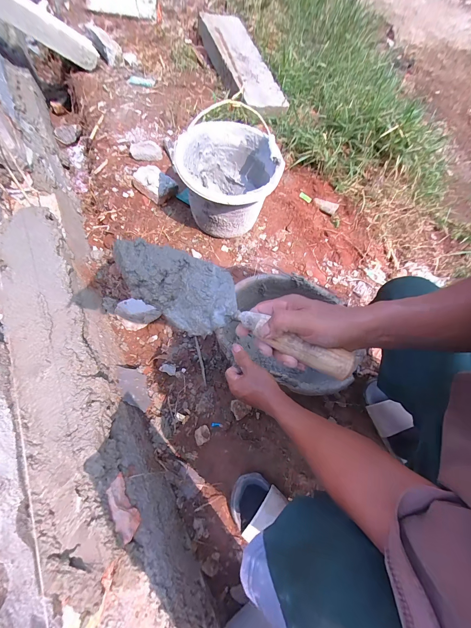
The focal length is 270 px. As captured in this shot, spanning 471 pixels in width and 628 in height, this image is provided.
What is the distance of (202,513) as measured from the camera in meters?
0.559

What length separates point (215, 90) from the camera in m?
1.120

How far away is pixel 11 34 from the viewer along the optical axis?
46.88 inches

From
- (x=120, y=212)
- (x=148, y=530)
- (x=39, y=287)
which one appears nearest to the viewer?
(x=148, y=530)

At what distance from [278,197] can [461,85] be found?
1.652 m

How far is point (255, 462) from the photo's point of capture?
58.8 centimetres

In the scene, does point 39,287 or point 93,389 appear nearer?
point 93,389

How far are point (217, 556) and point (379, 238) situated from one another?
38.76 inches

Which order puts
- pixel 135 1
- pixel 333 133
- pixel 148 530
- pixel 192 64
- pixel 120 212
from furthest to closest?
pixel 135 1, pixel 192 64, pixel 333 133, pixel 120 212, pixel 148 530

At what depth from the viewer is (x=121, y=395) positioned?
0.563m

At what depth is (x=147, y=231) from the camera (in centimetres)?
74.5

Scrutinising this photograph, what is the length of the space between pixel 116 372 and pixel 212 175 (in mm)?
599

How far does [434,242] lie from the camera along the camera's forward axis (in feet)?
3.216

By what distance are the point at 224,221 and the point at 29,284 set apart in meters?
0.447

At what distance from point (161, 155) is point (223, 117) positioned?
34.6cm

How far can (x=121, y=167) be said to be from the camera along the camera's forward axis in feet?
2.789

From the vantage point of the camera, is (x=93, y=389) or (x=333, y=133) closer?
(x=93, y=389)

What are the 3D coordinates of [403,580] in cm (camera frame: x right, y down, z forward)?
(11.4, 18.2, 18.3)

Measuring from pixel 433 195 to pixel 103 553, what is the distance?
1.363m

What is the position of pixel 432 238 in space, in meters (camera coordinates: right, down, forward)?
(0.717, -0.273, 0.978)

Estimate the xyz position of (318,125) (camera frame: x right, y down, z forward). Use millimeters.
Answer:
(311, -708, 1009)

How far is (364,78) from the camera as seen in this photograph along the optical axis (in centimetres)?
116.1

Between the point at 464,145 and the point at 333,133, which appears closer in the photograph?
the point at 333,133
